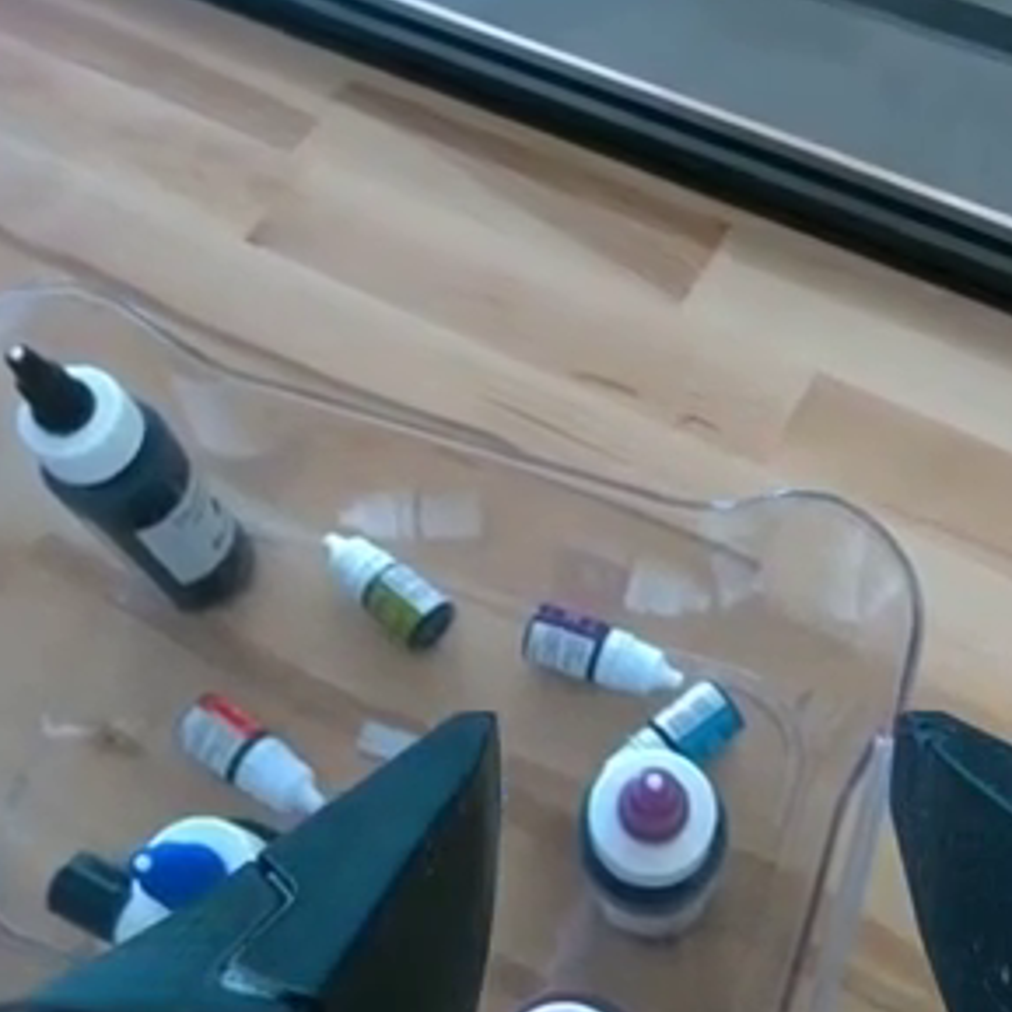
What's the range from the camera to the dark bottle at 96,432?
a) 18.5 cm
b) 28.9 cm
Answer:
b
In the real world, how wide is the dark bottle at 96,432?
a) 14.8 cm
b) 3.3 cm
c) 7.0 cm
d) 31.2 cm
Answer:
b
